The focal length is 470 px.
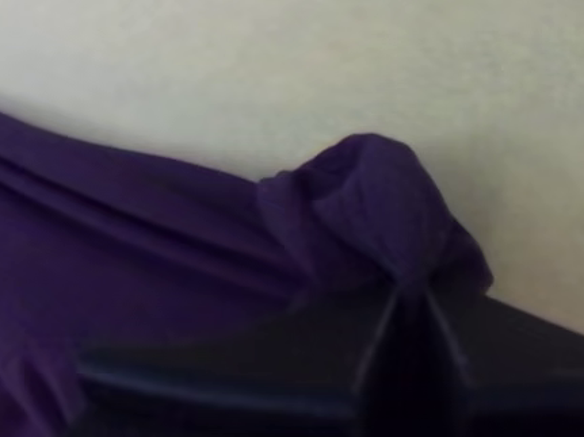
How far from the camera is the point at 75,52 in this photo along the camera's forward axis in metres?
0.194

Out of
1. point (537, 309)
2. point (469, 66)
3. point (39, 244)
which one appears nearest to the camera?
point (537, 309)

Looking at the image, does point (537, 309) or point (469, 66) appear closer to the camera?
point (537, 309)

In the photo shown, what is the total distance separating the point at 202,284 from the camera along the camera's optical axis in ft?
0.486

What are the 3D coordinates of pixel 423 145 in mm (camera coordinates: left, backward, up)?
(-43, -147, 24)

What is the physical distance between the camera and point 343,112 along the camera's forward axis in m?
0.156

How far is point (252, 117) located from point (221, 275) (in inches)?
2.25

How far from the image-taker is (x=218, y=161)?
0.164 metres

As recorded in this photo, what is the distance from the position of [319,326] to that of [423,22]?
5.25 inches

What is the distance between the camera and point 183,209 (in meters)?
0.152

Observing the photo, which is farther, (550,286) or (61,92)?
(61,92)

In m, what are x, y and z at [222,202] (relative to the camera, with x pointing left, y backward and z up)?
(0.022, -0.148, 0.005)

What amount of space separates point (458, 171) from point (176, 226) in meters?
0.094

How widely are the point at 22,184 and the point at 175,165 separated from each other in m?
0.079

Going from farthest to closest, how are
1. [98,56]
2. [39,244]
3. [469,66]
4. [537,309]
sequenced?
[98,56], [39,244], [469,66], [537,309]

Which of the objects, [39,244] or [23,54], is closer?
[39,244]

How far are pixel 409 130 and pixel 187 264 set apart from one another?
0.086 m

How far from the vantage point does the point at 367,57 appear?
159 millimetres

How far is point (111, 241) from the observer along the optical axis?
16.0 cm

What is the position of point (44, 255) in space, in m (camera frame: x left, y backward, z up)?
(0.101, -0.168, -0.017)

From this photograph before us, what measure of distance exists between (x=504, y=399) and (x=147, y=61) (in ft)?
0.606

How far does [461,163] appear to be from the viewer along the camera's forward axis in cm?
14.3

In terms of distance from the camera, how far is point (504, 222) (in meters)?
0.137
